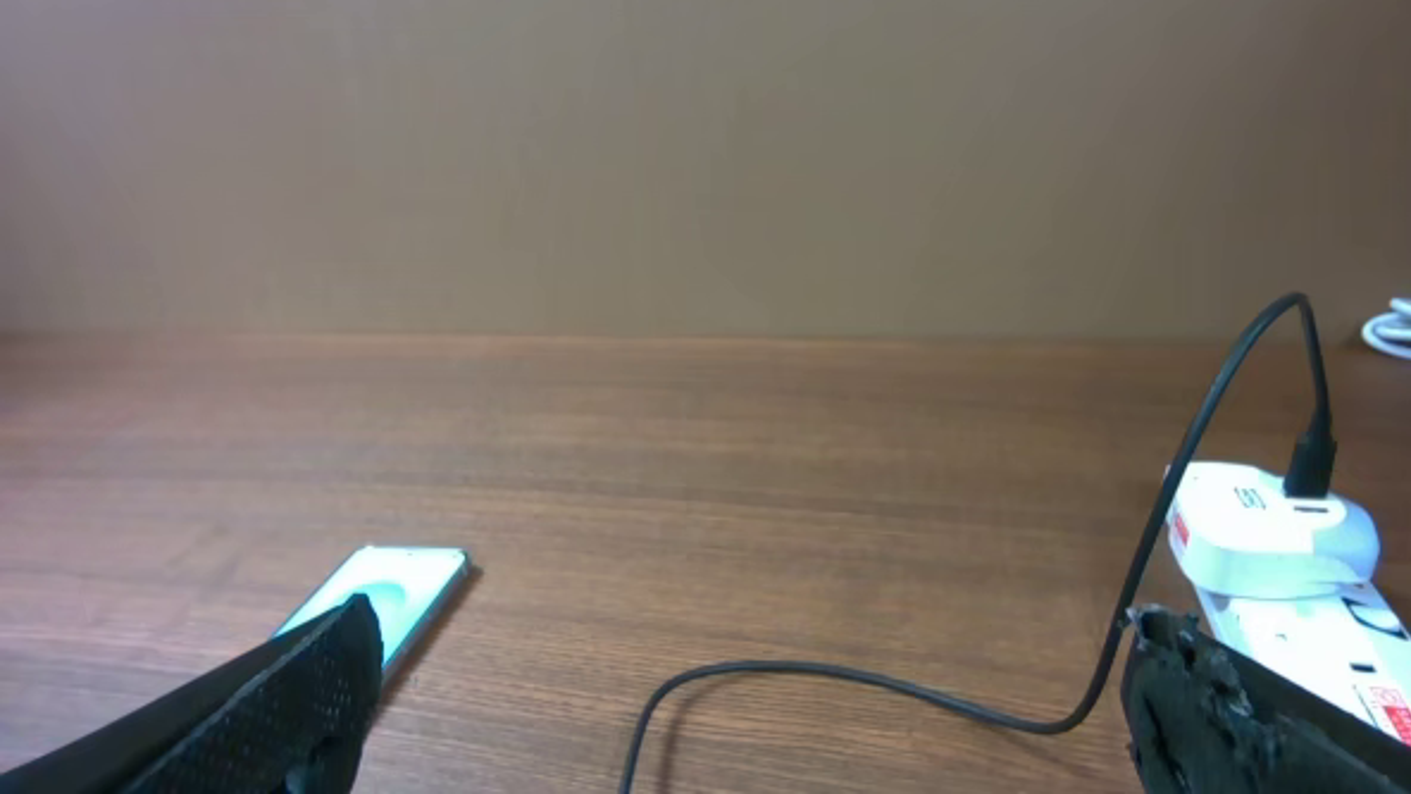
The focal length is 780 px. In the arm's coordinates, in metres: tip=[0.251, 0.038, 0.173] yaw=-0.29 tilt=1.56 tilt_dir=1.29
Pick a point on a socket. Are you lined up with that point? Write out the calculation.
Socket: at (1290, 559)
Going straight down, the gripper lands: below the picture
Gap right in the picture ≈ 0.200 m
Gap up in the picture ≈ 0.171 m
Picture right, in the arm's axes = (cos(yaw), sin(yaw)) = (cos(-0.29), sin(-0.29)) = (0.958, -0.286)
Picture up, in the arm's axes = (-sin(yaw), cos(yaw)) = (0.286, 0.958)
Move = gap right × picture right + gap up × picture up = 0.200 × (0.958, -0.286) + 0.171 × (0.286, 0.958) = (0.241, 0.107) m
New position = tip + move = (0.251, 0.038) + (0.241, 0.107) = (0.492, 0.145) m
Distance to move = √(0.241² + 0.107²) = 0.264 m
Lined up (within 0.02 m)? 0.264 ≥ 0.02, so no
